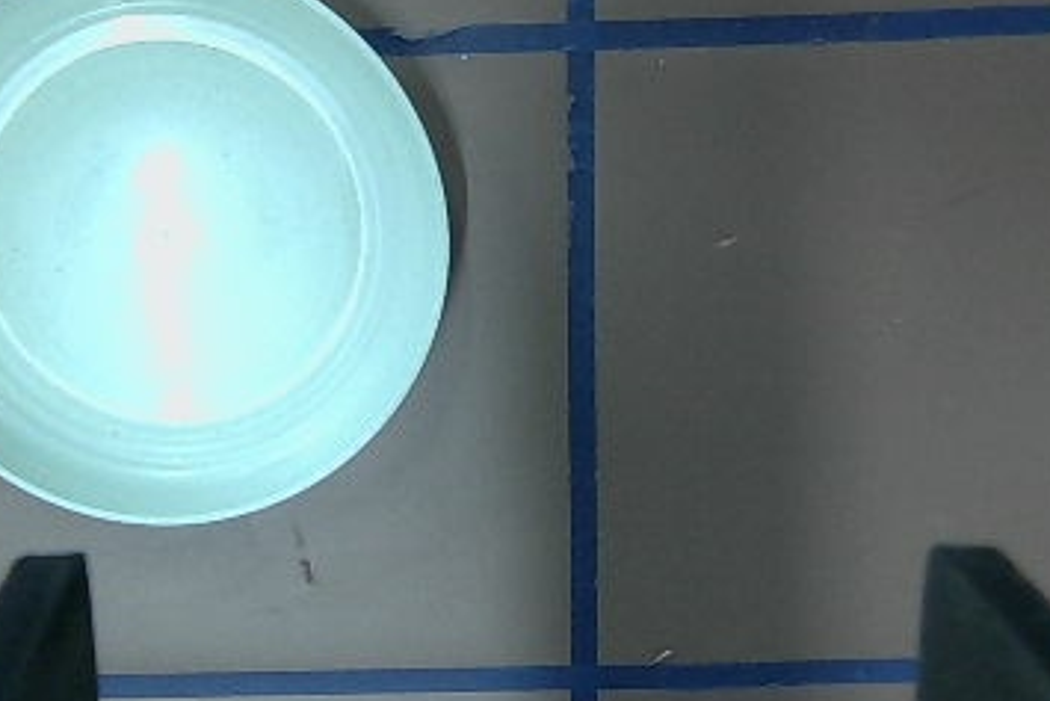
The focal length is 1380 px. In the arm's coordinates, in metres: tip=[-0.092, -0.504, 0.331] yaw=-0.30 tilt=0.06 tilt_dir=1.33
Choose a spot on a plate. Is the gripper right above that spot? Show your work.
Plate: at (155, 205)
Spot straight below the gripper: (463, 212)
Offset right in the image ~ -0.107 m
Offset up in the image ~ 0.005 m
Image right, in the arm's axes = (cos(yaw), sin(yaw)) = (cos(-0.30), sin(-0.30)) = (0.955, -0.296)
Image up, in the arm's axes = (-sin(yaw), cos(yaw)) = (0.296, 0.955)
Move = offset right * image right + offset up * image up = -0.107 * (0.955, -0.296) + 0.005 * (0.296, 0.955) = (-0.101, 0.036) m
Goal = tip + move = (-0.092, -0.504) + (-0.101, 0.036) = (-0.193, -0.468) m
Length of the move = sqrt((-0.101)**2 + 0.036**2) = 0.107 m
Lined up (within 0.02 m)? 0.107 >= 0.02, so no
